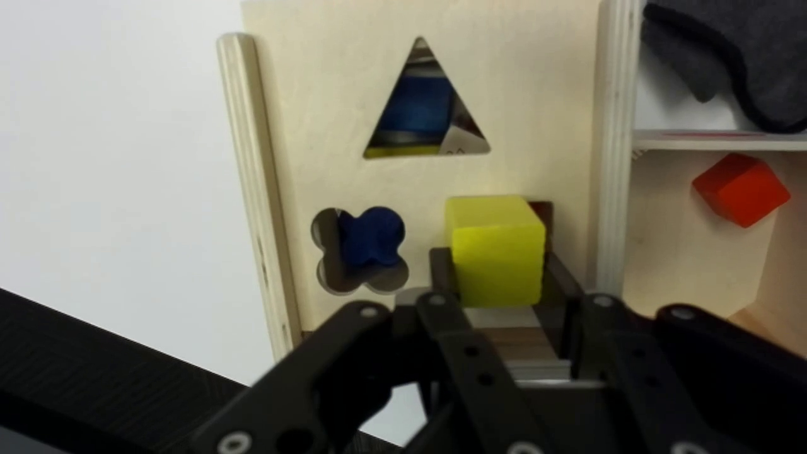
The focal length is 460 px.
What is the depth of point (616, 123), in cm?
15.5
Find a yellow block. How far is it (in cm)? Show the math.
Position in the image: (498, 255)
Opposite edges: (494, 195), (498, 307)
Size in pixels = sqrt((498 - 494)^2 + (307 - 195)^2) = 112 px
Real size: about 4.1 cm
Distance from the camera = focal length * real size / size in pixels = 460 * 4.1 / 112 = 16.8 cm
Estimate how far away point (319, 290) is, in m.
0.196
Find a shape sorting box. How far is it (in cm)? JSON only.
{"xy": [536, 94], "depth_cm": 16.5}
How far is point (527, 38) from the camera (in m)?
0.160
